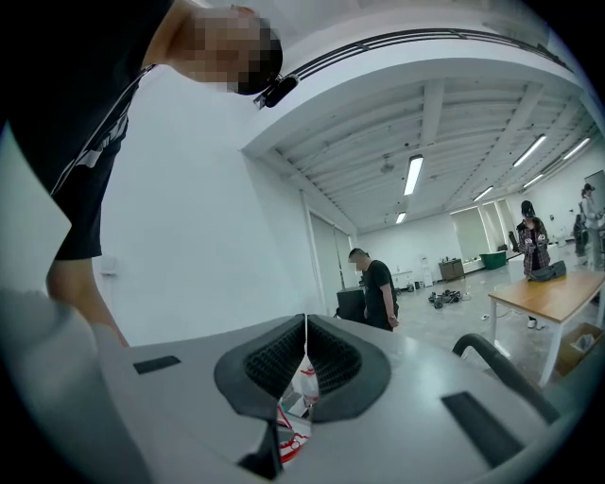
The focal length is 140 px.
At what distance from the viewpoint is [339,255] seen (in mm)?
3878

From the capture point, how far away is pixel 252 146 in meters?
1.222

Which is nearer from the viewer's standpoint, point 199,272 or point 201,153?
point 199,272

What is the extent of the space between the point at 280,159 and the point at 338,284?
9.665 feet

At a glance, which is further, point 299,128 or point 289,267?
point 289,267

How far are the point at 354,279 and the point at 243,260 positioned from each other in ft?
14.991

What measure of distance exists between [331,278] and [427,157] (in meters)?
3.040

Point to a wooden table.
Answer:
[548,298]

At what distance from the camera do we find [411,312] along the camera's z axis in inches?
113.65

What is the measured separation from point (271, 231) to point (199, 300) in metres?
0.889

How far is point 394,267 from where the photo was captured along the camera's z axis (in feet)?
15.910

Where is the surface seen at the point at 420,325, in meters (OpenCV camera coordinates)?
(2.206, 1.612, 2.133)

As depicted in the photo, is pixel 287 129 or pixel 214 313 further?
pixel 287 129

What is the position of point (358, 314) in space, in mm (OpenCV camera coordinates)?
(744, 1032, 1892)

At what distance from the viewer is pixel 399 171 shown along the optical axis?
226.3 centimetres

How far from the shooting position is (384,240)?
16.662 feet

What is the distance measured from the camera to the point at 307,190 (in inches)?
94.32

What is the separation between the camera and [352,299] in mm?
1971
